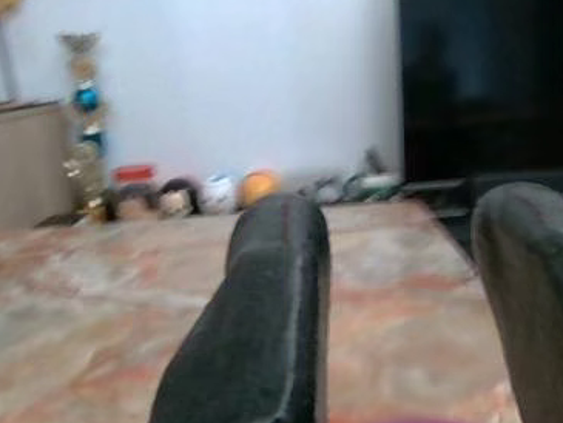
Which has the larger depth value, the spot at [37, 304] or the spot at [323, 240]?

The spot at [37, 304] is the farther one.

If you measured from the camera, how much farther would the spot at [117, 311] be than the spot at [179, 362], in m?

The gap is 0.544 meters.

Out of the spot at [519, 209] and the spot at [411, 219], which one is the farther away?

It would be the spot at [411, 219].

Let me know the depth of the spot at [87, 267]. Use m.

0.768 meters.

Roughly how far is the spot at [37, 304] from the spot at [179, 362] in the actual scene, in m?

About 0.636 meters apart.

